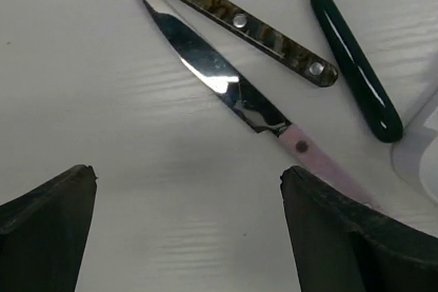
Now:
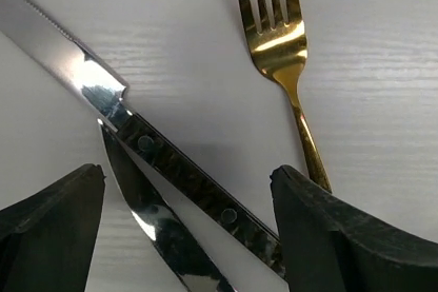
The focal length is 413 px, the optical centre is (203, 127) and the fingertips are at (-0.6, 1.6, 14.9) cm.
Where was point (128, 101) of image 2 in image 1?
out of view
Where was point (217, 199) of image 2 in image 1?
[229, 11]
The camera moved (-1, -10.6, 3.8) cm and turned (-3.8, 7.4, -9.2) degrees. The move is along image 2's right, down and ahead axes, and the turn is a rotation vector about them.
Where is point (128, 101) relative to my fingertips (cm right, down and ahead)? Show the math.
Same point in image 1: out of view, so can't triangulate
Depth by eye ≈ 17.3 cm
Right of the camera = (x - centre x) × depth / focal length = (128 - 203) × 17.3 / 413 = -3.1 cm
Down from the camera = (y - centre y) × depth / focal length = (101 - 127) × 17.3 / 413 = -1.1 cm
Offset = (right, down, depth) - fingertips = (-3.1, -1.1, 17.3) - (-0.6, 1.6, 14.9) = (-2.5, -2.7, 2.4) cm
Between the fingers? no
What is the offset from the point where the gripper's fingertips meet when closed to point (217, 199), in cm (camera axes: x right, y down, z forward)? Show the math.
Same point in image 1: (229, 11)
Lens distortion: small
Corrected for the turn = (229, 11) rotated by (3.8, -7.4, 9.2) degrees = (197, -17)
Disparity in y = -17 - 199 = -216 px
Pixels from centre = -17 - 127 = -144 px
Depth = (focal length × move down - pixels from centre × move ahead) / disparity = (413 × (-10.6) - (-144) × 3.8) / (-216) = (-4377.8 - (-547.2)) / (-216) = -3830.6 / (-216) = 17.7 cm
Right of the camera = (x - centre x) × depth / focal length = (217 - 203) × 17.7 / 413 = 0.6 cm
Down from the camera = (y - centre y) × depth / focal length = (199 - 127) × 17.7 / 413 = 3.1 cm
Offset = (right, down, depth) - fingertips = (0.6, 3.1, 17.7) - (-0.6, 1.6, 14.9) = (1.2, 1.5, 2.8) cm
Between the fingers? no
